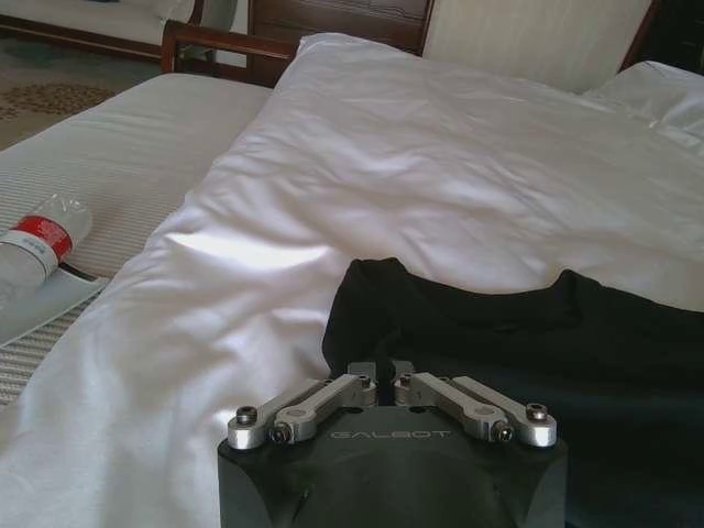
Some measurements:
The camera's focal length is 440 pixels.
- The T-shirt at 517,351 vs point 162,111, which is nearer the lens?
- The T-shirt at 517,351 is in front.
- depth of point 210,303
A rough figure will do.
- Maybe 12 in.
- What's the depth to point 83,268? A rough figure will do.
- Maybe 22 in.
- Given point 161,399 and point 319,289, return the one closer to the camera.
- It's point 161,399.
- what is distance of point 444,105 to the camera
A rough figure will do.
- I'd estimate 34 in.
